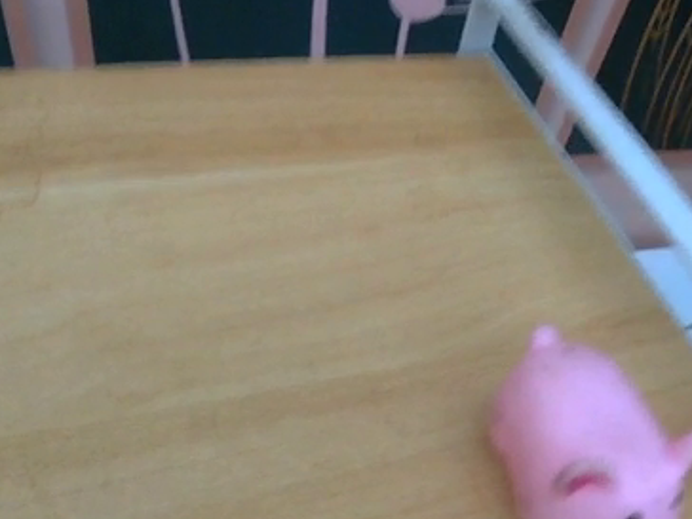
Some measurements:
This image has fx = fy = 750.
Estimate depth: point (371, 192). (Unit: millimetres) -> 210 mm.
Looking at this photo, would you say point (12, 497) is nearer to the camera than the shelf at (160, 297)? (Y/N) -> Y.
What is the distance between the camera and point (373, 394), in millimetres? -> 163 mm.
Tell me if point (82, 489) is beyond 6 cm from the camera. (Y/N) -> Y.
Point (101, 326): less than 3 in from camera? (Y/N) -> N.
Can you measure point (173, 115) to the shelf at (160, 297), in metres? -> 0.069 m.
